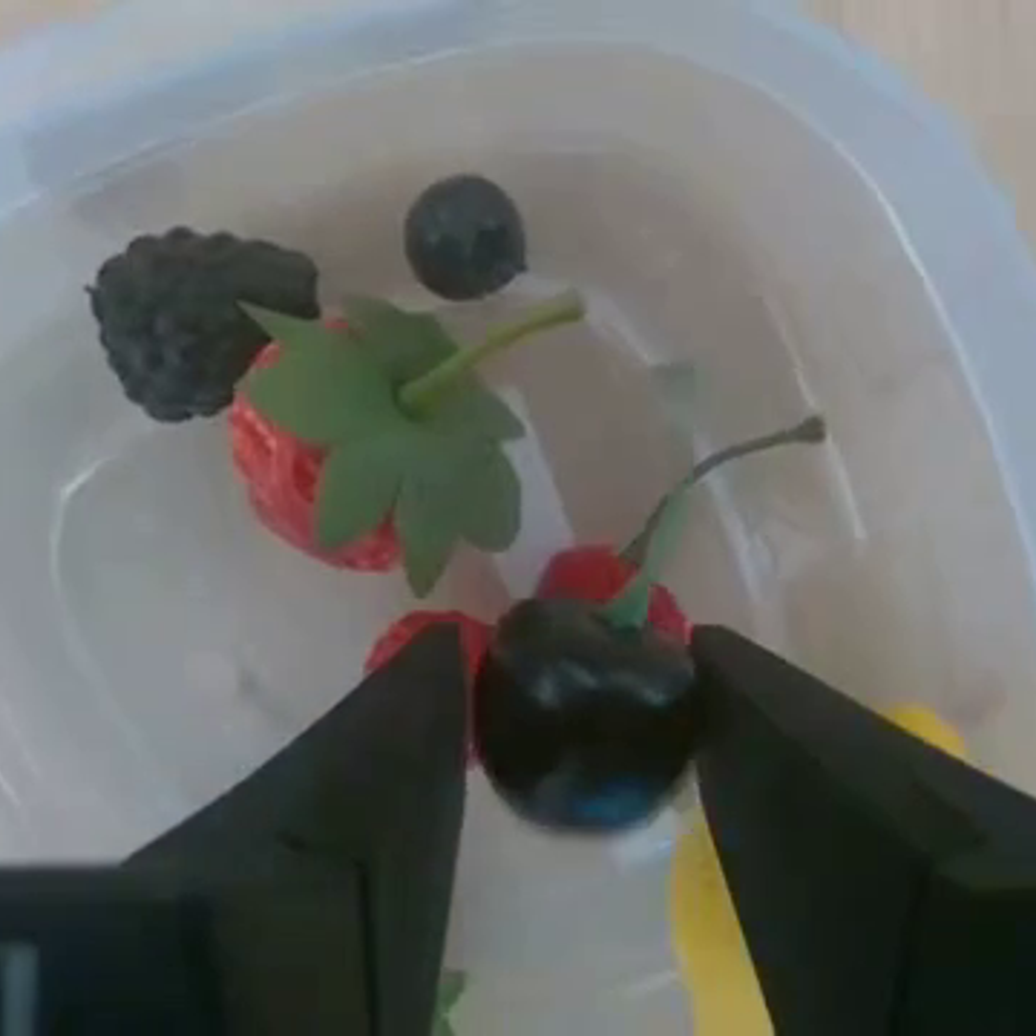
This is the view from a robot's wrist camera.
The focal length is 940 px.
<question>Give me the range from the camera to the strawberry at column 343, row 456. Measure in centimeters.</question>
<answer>10.3</answer>
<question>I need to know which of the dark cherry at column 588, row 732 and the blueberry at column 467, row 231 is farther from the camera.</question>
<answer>blueberry</answer>
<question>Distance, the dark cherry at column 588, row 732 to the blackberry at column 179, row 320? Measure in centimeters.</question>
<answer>6.6</answer>
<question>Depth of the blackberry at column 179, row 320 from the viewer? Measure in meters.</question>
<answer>0.109</answer>
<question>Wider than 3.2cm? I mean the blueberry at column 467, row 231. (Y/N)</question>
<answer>N</answer>
